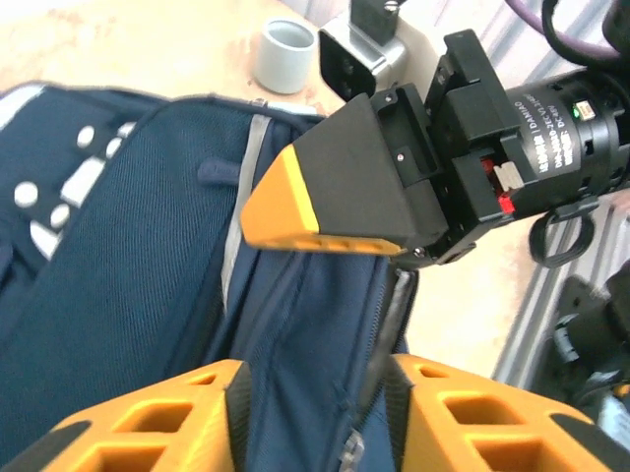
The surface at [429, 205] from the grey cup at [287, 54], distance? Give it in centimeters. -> 42.5
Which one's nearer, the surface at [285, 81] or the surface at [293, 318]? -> surface at [293, 318]
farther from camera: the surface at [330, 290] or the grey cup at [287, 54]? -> grey cup at [287, 54]
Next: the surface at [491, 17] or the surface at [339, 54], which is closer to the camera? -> surface at [339, 54]
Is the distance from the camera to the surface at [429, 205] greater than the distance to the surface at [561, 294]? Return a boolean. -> False
